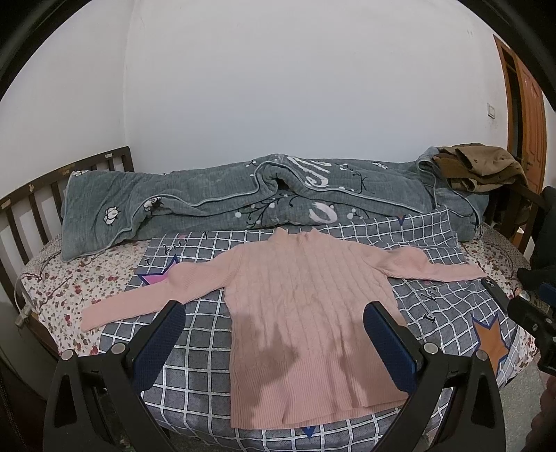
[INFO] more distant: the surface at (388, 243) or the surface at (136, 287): surface at (388, 243)
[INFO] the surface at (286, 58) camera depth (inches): 28.6
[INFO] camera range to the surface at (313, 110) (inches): 33.4
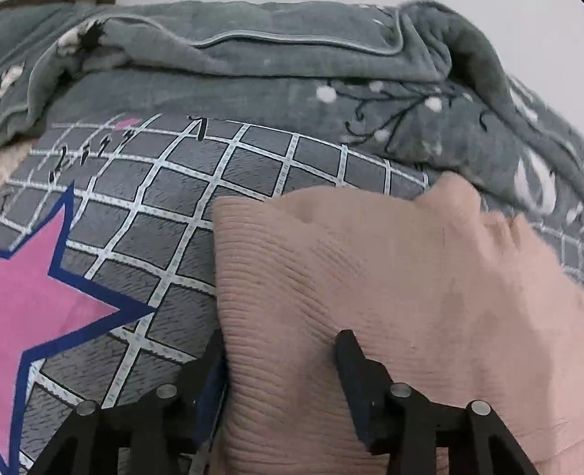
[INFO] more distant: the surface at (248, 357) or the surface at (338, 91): surface at (338, 91)
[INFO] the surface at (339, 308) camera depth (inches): 4.6
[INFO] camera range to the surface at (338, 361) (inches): 3.7
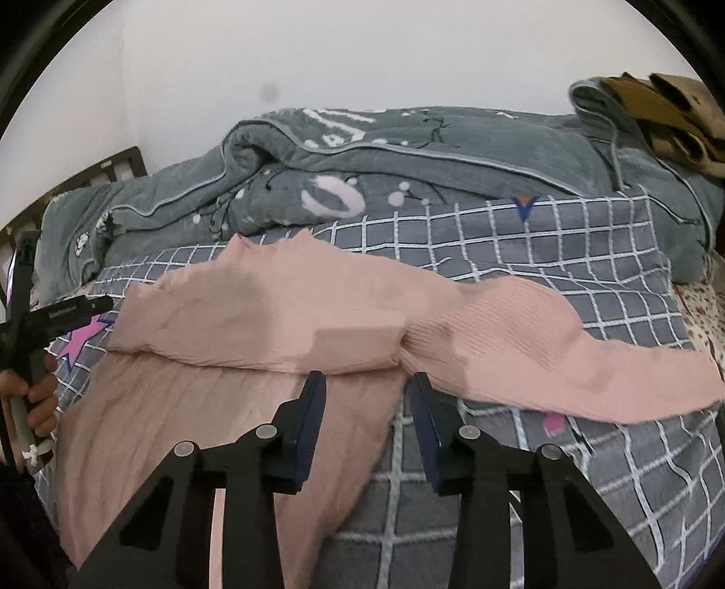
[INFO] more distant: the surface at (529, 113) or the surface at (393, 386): surface at (529, 113)
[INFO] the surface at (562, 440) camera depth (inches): 5.1
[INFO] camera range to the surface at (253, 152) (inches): 15.6
